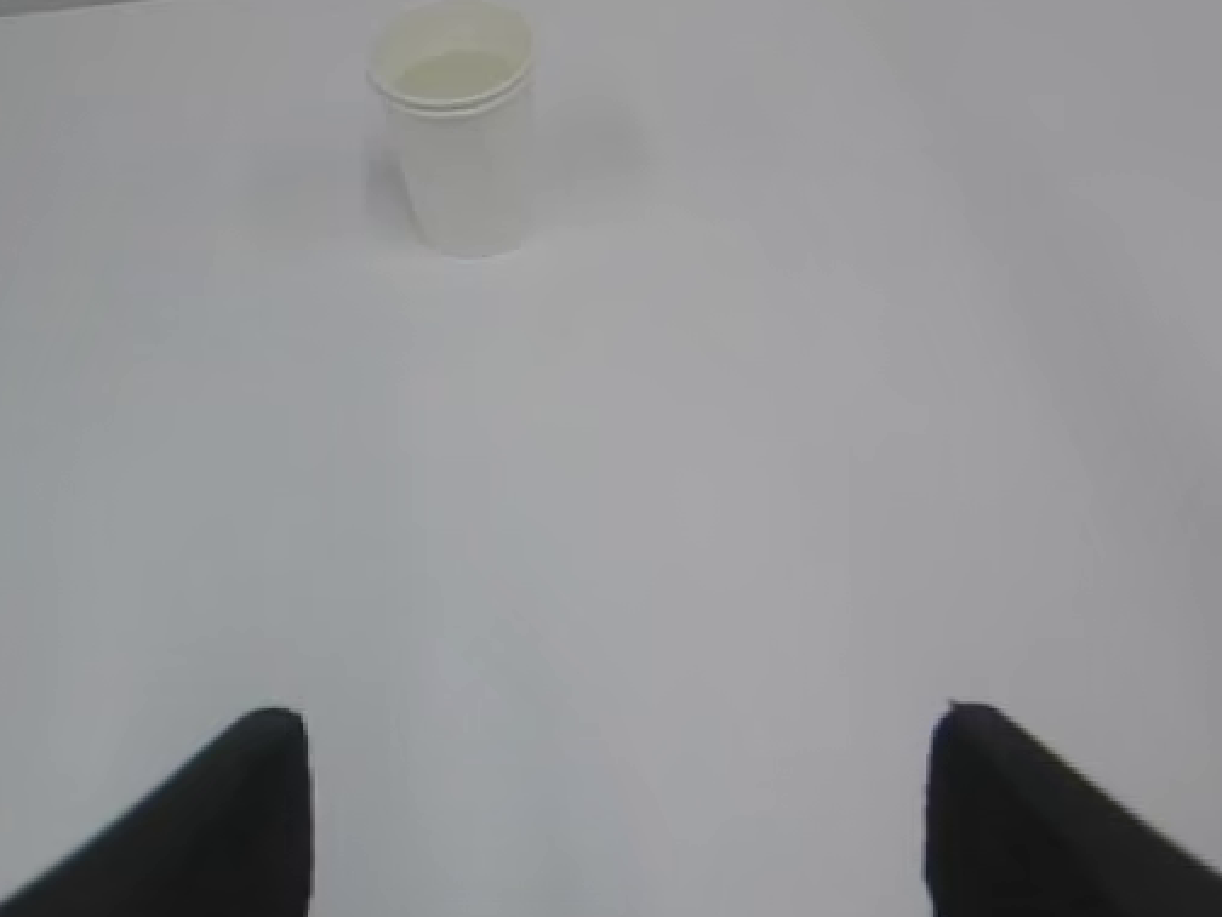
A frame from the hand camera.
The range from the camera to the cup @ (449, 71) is 50 centimetres.
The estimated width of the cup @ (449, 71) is 6 centimetres.
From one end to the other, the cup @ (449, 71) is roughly 10 centimetres.
